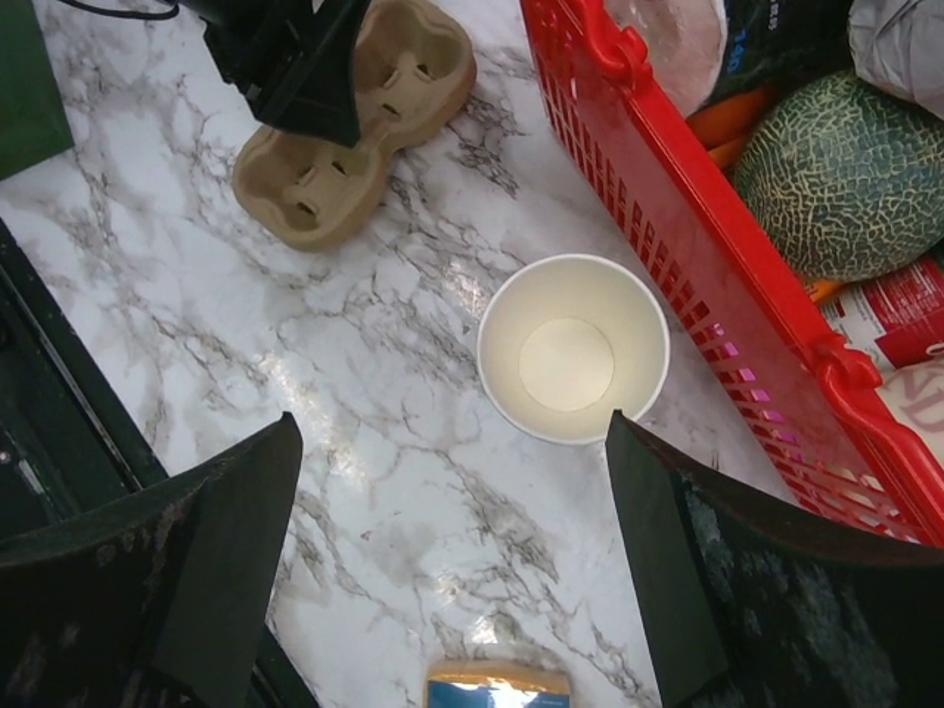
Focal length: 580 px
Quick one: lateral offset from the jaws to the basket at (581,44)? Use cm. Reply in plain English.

It's 5.3 centimeters to the right.

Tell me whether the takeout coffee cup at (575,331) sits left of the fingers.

No

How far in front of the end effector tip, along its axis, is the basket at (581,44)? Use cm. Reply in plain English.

18.1 centimeters from the fingertips.

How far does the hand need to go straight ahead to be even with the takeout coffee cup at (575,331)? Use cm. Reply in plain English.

16.9 centimeters.

